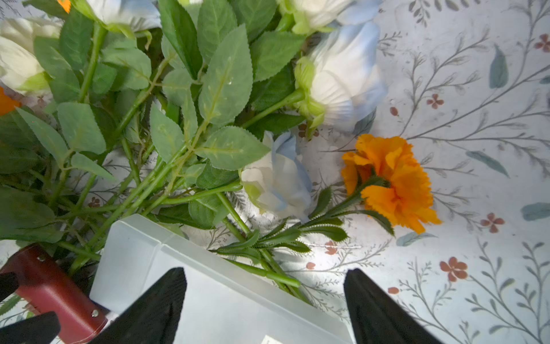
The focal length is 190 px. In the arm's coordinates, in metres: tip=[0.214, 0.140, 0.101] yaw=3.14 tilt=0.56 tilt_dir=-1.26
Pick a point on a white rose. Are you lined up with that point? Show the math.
White rose: at (276, 179)
Where the gripper would land: (283, 238)
Offset right in the picture: about -0.002 m
Offset up in the picture: about 0.046 m
Picture right, in the arm's axes = (cos(yaw), sin(yaw)) = (cos(3.14), sin(3.14)) = (-1.000, 0.002)
Picture up, in the arm's axes = (-sin(yaw), cos(yaw)) = (-0.002, -1.000)
Move = offset right * picture right + offset up * picture up = -0.002 * (-1.000, 0.002) + 0.046 * (-0.002, -1.000) = (0.002, -0.046) m
Goal = tip + move = (0.214, 0.140) + (0.002, -0.046) = (0.216, 0.094) m
Distance to move = sqrt(0.002^2 + (-0.046)^2) = 0.046 m
Lined up (within 0.02 m)? 0.046 >= 0.02, so no
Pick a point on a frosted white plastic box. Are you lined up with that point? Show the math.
Frosted white plastic box: at (235, 308)
Where the gripper would land: (283, 238)
Offset right in the picture: about -0.035 m
Offset up in the picture: about -0.047 m
Picture right, in the arm's axes = (cos(yaw), sin(yaw)) = (cos(3.14), sin(3.14)) = (-1.000, 0.002)
Picture up, in the arm's axes = (-sin(yaw), cos(yaw)) = (-0.002, -1.000)
Move = offset right * picture right + offset up * picture up = -0.035 * (-1.000, 0.002) + (-0.047) * (-0.002, -1.000) = (0.035, 0.047) m
Goal = tip + move = (0.214, 0.140) + (0.035, 0.047) = (0.249, 0.187) m
Distance to move = sqrt(0.035^2 + 0.047^2) = 0.059 m
Lined up (within 0.02 m)? 0.059 >= 0.02, so no
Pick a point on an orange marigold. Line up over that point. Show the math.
Orange marigold: at (404, 202)
Where the gripper would land: (283, 238)
Offset right in the picture: about 0.086 m
Offset up in the picture: about 0.031 m
Picture right, in the arm's axes = (cos(yaw), sin(yaw)) = (cos(3.14), sin(3.14)) = (-1.000, 0.002)
Picture up, in the arm's axes = (-sin(yaw), cos(yaw)) = (-0.002, -1.000)
Move = offset right * picture right + offset up * picture up = 0.086 * (-1.000, 0.002) + 0.031 * (-0.002, -1.000) = (-0.086, -0.031) m
Goal = tip + move = (0.214, 0.140) + (-0.086, -0.031) = (0.128, 0.109) m
Distance to move = sqrt((-0.086)^2 + (-0.031)^2) = 0.091 m
Lined up to begin with (within 0.02 m)? 0.091 >= 0.02, so no
